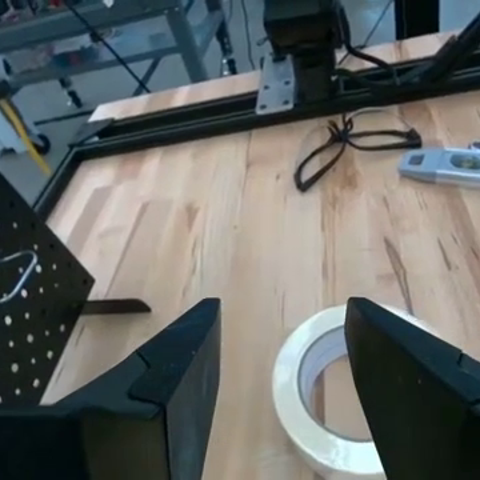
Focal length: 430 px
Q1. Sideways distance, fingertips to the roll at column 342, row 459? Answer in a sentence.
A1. The side-to-side move that centers the gripper on the roll at column 342, row 459 is 4.0 cm to the right.

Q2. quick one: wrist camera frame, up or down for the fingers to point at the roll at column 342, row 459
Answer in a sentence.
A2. Pointing the TCP at the roll at column 342, row 459 means moving it in the image down.

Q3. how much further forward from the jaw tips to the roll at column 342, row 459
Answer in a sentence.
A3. Counting only the direction the gripper points, the roll at column 342, row 459 is ahead of the jaw tips by 9.0 cm.

